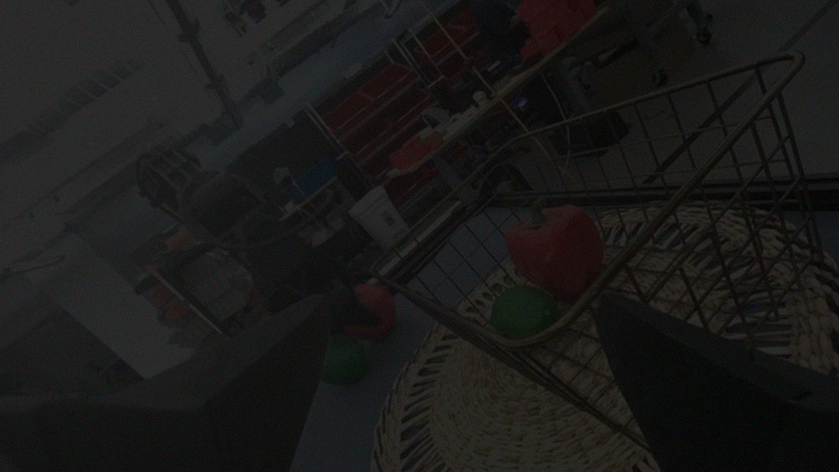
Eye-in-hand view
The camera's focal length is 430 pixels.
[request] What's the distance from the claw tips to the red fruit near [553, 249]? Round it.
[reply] 10 inches.
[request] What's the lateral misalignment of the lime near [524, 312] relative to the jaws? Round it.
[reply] Right 3 inches.
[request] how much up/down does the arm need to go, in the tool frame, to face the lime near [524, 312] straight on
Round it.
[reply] Down 5 inches.
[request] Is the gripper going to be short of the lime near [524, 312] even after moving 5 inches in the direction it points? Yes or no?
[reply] Yes.
